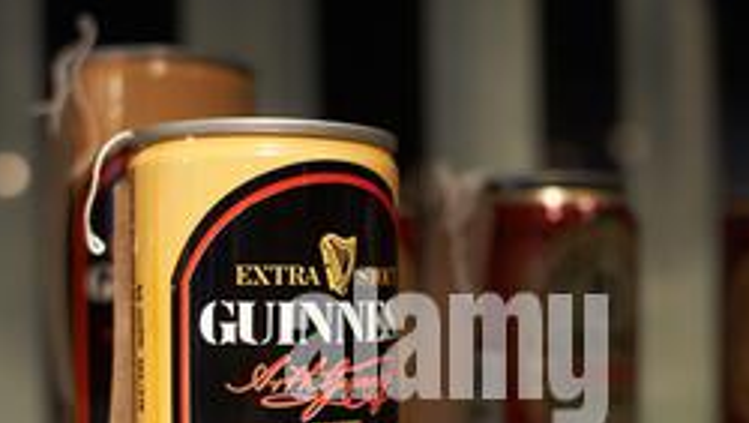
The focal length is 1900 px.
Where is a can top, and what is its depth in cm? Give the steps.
Pixel: (268, 130)
Endpoints: (136, 133), (396, 139)
Size in the image = √((396 - 136)² + (139 - 133)²) = 260 px
True size ≈ 6.3 cm
Depth = focal length × true size / size in the image = 1900 × 6.3 / 260 = 46.0 cm
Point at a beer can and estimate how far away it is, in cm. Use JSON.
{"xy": [250, 379], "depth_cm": 46.3}
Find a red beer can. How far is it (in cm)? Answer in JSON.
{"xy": [549, 268], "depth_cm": 58.8}
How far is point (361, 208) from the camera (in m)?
0.474
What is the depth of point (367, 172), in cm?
47.5
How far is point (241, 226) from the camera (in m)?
0.461
